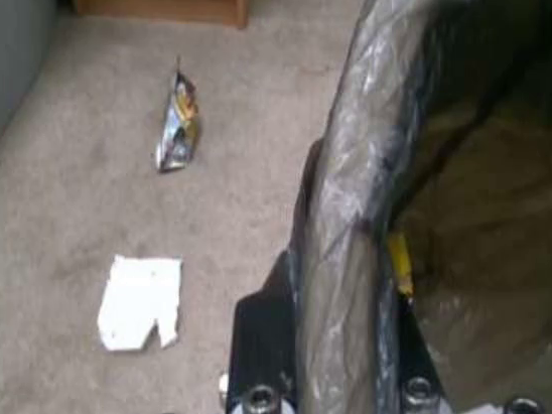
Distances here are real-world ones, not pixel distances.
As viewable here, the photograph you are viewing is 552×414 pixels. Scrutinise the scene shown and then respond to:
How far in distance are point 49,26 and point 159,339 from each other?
0.660 meters

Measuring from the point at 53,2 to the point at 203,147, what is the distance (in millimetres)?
447

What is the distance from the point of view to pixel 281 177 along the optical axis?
84.1 centimetres

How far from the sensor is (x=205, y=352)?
0.615 meters

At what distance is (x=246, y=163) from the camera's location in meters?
0.862

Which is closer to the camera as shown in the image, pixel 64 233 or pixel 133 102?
pixel 64 233

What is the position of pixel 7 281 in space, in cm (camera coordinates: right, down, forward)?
(-36.4, 7.6, 66.7)

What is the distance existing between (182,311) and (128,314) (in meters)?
0.070

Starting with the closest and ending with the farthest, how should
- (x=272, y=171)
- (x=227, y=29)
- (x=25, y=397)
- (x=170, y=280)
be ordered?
(x=25, y=397) → (x=170, y=280) → (x=272, y=171) → (x=227, y=29)

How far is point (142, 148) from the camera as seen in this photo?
2.879 ft

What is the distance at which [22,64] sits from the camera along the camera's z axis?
0.928m

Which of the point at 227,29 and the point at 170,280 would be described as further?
the point at 227,29

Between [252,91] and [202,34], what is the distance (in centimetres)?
23.1

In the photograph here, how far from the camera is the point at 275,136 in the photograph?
92.2 cm

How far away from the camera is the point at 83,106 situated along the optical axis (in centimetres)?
95.2

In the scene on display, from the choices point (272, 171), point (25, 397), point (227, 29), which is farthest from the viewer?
point (227, 29)

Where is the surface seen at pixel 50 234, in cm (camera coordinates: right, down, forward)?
(-33.1, 3.1, 73.1)

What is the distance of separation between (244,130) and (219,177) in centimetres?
12.1

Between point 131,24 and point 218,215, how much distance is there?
22.65 inches

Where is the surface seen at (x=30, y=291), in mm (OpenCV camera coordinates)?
(-328, 85, 657)

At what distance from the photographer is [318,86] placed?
1.044 metres

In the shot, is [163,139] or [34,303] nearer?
[34,303]

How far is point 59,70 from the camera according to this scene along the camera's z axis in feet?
3.366
